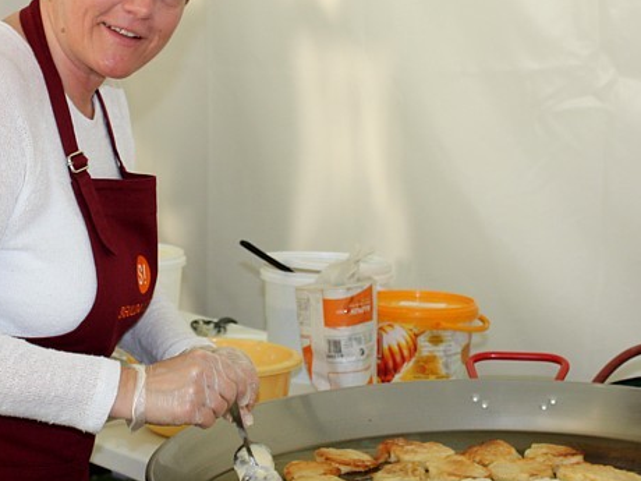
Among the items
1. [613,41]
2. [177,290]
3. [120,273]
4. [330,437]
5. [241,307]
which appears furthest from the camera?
[241,307]

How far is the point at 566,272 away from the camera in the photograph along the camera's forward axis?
2.97 metres

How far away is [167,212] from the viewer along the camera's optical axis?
4245 mm

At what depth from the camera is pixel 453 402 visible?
240 cm

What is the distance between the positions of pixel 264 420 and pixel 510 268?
3.55ft

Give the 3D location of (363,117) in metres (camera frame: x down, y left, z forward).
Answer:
(-0.37, -0.13, 3.54)

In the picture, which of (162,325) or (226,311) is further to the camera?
(226,311)

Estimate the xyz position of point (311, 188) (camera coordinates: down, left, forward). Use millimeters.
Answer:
(-164, 29, 3784)

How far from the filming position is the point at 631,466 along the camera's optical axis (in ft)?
7.21

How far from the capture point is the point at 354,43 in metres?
3.52

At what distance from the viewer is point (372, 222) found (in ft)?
11.6

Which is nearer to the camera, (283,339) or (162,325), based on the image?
(162,325)

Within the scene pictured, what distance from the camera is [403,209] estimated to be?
11.2 feet

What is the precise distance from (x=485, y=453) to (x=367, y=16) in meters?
1.64

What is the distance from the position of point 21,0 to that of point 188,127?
95 centimetres

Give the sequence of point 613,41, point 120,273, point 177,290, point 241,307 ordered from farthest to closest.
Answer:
point 241,307 → point 177,290 → point 613,41 → point 120,273

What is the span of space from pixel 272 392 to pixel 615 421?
2.35 feet

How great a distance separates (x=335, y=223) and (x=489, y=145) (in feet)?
2.39

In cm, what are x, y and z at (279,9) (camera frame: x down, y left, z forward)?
(-74, 13, 379)

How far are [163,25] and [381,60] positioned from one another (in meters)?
1.61

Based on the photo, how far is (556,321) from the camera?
2992 mm

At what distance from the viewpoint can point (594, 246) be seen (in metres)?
2.90

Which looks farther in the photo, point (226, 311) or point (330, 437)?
point (226, 311)
